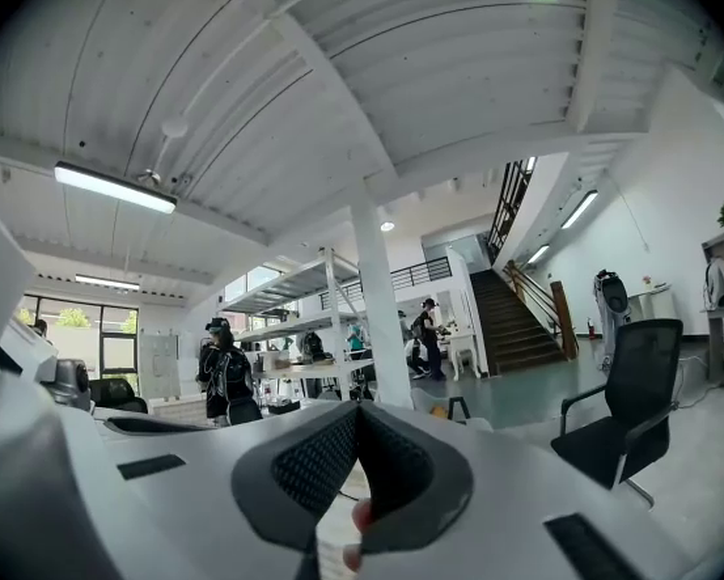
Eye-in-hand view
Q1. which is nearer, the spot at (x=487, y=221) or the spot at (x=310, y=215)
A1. The spot at (x=310, y=215)

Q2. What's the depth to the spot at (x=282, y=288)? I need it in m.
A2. 1.89 meters

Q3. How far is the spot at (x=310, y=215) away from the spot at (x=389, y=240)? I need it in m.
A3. 5.46 meters

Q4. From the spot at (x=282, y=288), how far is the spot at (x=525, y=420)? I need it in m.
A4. 2.53 meters

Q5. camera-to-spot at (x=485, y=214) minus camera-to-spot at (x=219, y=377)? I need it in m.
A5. 4.72 meters

